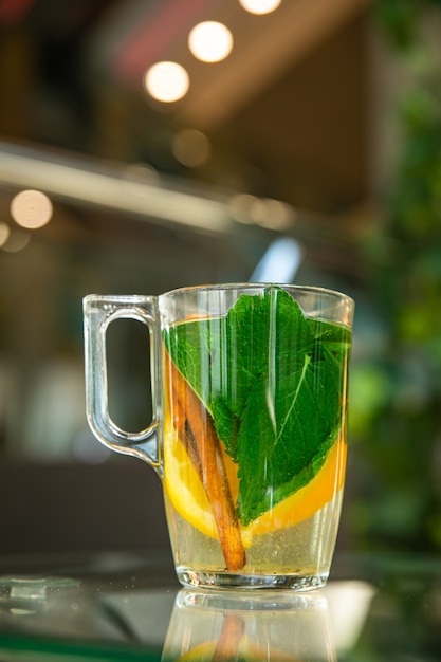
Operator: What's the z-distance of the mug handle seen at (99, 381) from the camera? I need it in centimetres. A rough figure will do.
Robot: 53 cm
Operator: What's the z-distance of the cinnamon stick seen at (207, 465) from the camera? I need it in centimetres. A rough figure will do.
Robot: 49 cm
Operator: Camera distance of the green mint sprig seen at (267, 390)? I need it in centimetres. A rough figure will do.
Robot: 49 cm
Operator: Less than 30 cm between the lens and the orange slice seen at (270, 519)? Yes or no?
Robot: no
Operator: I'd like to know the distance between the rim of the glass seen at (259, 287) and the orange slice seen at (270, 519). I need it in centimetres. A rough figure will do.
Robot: 9 cm
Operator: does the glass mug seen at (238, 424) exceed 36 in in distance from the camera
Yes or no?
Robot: no
